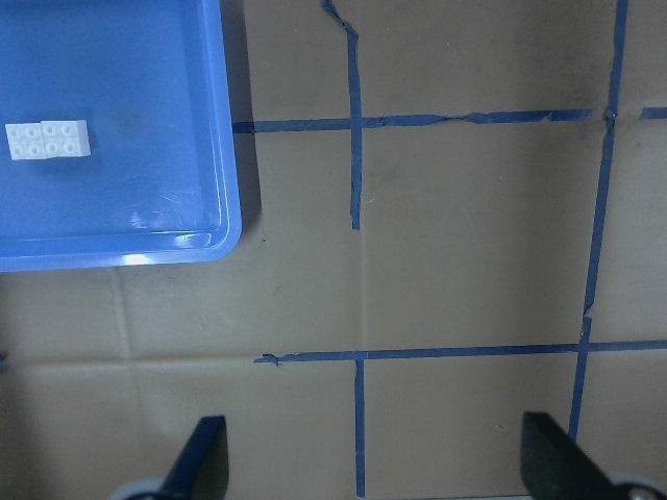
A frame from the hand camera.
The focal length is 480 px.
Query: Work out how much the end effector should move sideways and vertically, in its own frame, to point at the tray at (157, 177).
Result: 18.3cm left, then 9.3cm up
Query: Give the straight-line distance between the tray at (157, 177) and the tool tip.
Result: approximately 37.7cm
